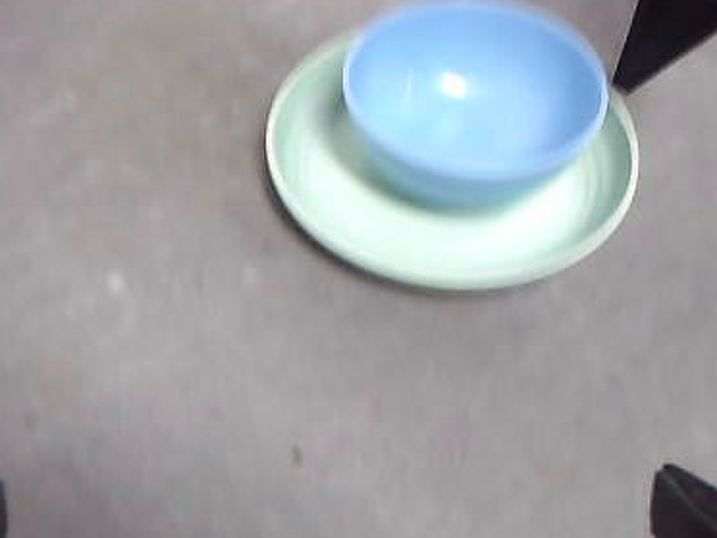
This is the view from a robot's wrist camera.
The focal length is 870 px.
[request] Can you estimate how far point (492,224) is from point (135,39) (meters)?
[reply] 0.264 metres
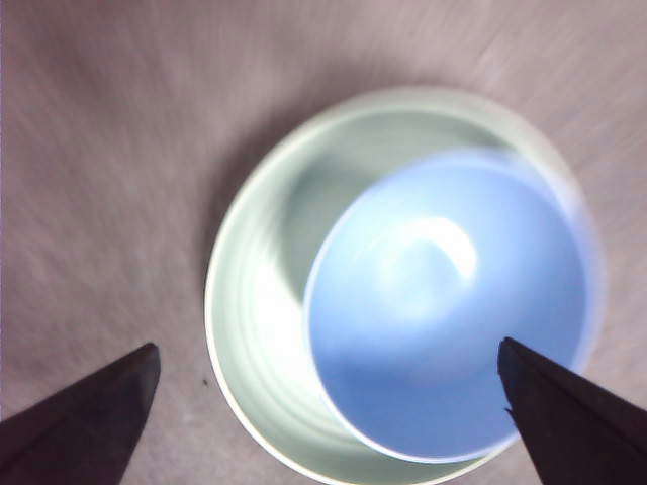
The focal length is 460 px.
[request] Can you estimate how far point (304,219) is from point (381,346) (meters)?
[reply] 0.079 metres
